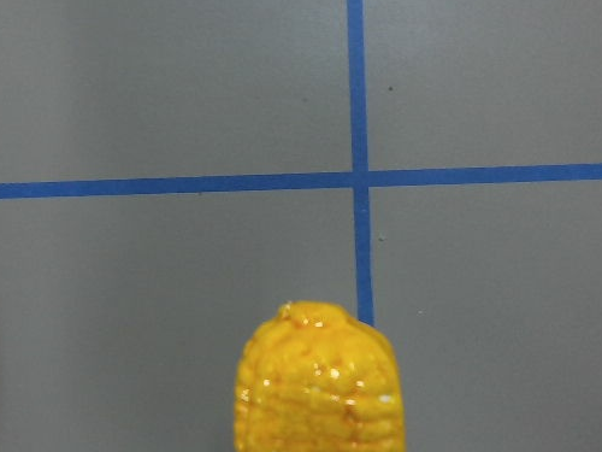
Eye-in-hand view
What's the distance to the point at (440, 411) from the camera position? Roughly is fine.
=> I'd say 0.36 m.
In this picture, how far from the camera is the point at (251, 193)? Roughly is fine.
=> Estimated at 0.35 m.
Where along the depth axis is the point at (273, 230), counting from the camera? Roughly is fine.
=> Maybe 0.35 m.
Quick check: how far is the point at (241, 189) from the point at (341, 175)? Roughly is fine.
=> 0.06 m or so.
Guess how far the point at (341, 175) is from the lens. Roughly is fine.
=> 0.35 m.
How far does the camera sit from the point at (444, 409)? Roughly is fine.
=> About 0.36 m from the camera.
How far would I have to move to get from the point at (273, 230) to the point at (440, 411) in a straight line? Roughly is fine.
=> Roughly 0.15 m in a straight line.
